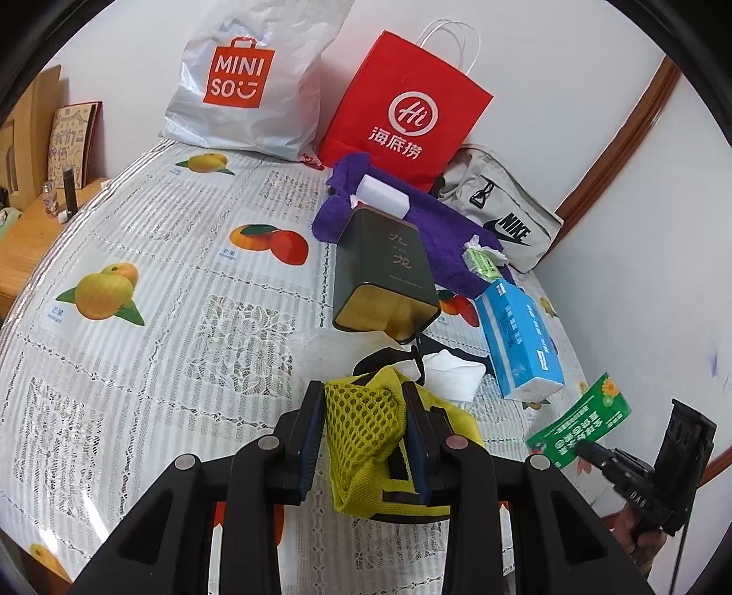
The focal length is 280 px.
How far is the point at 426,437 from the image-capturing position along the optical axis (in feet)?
0.265

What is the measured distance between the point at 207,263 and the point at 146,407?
0.135m

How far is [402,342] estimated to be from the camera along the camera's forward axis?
0.266 metres

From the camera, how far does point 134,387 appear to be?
13.5 centimetres

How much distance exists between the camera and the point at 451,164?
0.500 meters

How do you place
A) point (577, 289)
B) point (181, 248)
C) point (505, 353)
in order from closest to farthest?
point (181, 248) → point (505, 353) → point (577, 289)

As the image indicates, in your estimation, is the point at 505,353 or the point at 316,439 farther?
the point at 505,353

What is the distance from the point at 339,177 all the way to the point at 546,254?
0.751 metres

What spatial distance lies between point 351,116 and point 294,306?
354 millimetres

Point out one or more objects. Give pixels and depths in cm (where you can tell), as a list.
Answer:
- red paper bag (406,105): 36.0 cm
- grey Nike pouch (503,214): 49.9 cm
- purple towel (438,229): 47.9 cm
- white MINISO plastic bag (247,78)
- blue tissue pack (516,338): 29.8 cm
- white crumpled cloth (452,370): 20.9 cm

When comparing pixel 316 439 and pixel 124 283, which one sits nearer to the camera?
pixel 316 439

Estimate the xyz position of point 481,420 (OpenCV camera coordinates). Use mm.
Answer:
(124, 105, 257)

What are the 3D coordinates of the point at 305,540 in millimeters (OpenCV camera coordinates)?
(-34, 138, 132)

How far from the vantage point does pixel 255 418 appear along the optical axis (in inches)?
6.57

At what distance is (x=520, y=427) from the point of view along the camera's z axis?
10.88 inches

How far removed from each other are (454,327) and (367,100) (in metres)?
0.377

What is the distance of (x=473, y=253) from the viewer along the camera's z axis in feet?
1.415

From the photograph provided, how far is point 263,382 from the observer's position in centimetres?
18.5
